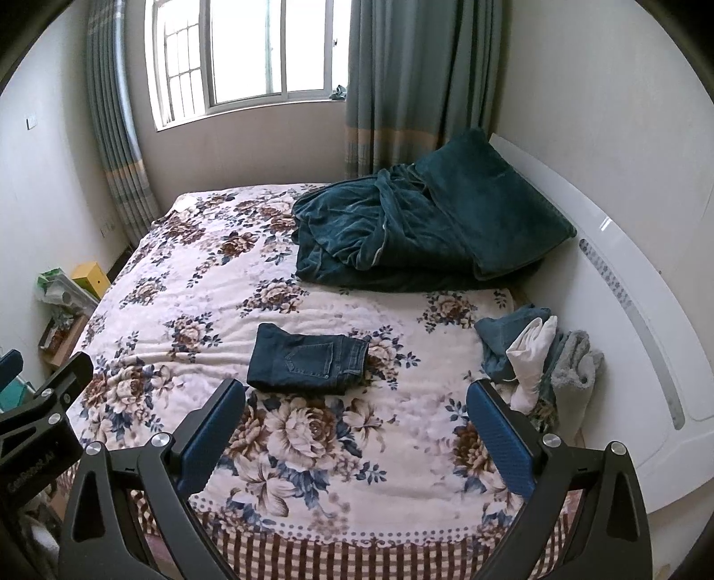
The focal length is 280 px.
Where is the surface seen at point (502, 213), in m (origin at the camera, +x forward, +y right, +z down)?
(0.921, 0.590, -0.356)

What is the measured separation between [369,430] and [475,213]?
2.965ft

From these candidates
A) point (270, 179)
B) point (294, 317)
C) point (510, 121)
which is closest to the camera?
point (294, 317)

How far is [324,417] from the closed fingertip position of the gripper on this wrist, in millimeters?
647

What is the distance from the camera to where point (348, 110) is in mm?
1434

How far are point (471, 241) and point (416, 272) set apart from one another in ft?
0.850

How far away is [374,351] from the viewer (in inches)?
33.74

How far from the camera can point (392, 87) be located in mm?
1303

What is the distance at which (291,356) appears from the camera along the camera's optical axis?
2.650 ft

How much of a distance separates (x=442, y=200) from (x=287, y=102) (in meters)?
1.348

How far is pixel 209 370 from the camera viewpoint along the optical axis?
30.48 inches

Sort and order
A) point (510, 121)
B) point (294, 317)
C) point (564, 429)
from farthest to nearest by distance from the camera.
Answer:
point (510, 121) → point (294, 317) → point (564, 429)

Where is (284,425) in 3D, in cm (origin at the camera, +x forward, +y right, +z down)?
(68.4, -19.3, 34.0)

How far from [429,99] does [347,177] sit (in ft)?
2.685

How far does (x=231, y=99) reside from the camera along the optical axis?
151.6 centimetres

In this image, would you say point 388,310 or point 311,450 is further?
point 388,310

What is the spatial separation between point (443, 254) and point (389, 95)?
1195 mm

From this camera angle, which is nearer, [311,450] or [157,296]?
[311,450]

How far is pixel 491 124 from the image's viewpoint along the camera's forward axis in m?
1.383

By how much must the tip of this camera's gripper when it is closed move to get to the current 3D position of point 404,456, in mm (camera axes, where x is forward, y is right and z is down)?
(498, 133, 369)

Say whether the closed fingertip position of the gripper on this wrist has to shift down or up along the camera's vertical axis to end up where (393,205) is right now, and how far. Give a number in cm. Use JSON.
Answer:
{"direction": "up", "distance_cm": 43.7}

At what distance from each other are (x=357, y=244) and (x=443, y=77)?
131.2 centimetres

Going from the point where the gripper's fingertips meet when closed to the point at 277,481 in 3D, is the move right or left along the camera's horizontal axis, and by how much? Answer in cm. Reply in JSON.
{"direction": "left", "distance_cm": 19.7}

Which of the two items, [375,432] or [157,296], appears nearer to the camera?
[375,432]

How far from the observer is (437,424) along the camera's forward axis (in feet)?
2.255

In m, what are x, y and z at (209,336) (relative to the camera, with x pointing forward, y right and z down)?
(0.863, -0.513, 0.120)

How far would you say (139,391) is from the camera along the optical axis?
683mm
